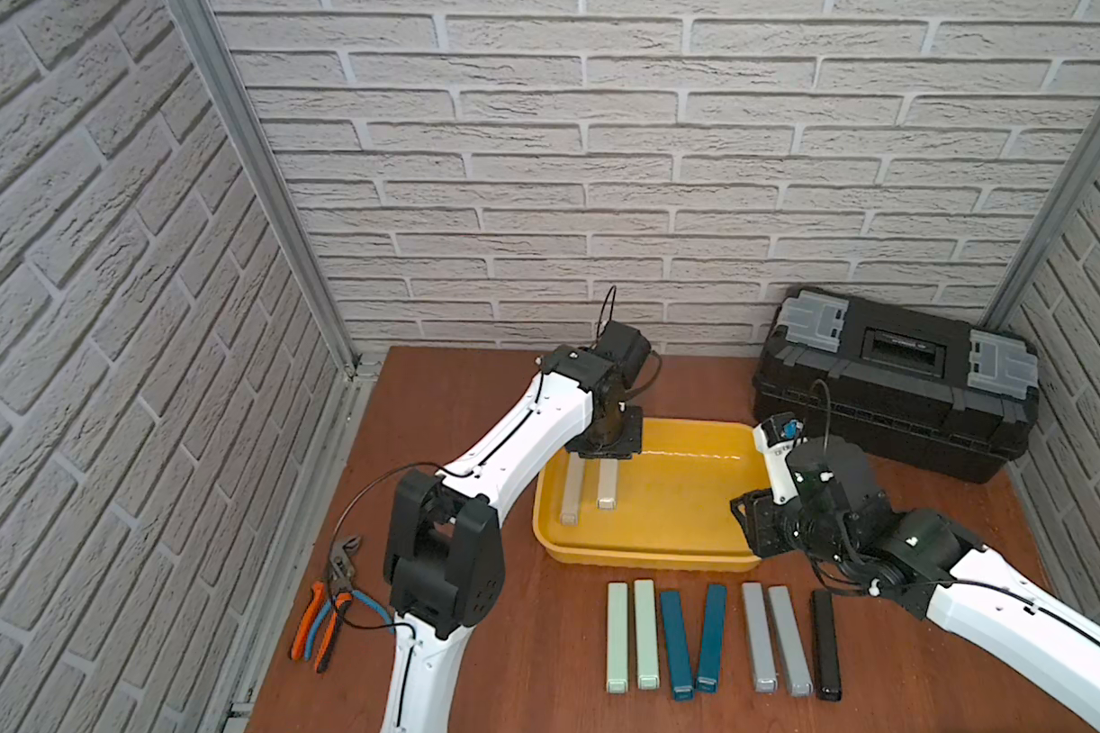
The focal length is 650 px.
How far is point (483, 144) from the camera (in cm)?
94.6
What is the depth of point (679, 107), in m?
0.905
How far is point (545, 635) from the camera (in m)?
0.901
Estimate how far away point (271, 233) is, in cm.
101.0
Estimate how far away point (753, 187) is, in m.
1.004
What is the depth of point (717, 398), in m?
1.174
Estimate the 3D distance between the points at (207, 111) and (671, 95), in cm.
61.2
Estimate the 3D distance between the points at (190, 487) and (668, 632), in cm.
64.1
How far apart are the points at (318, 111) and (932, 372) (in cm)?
96.3
